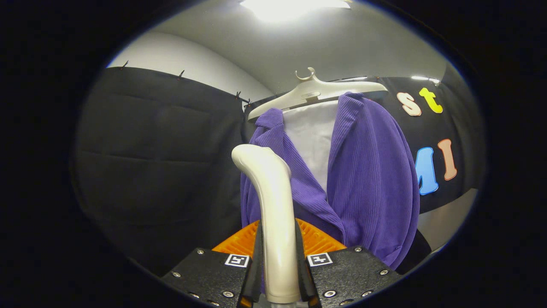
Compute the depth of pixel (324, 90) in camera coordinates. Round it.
11 inches.
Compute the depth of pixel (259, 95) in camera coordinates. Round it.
90 inches.
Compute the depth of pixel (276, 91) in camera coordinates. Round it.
110 inches.
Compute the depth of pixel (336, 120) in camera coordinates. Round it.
9 inches.
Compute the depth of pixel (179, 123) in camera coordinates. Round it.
24 inches.
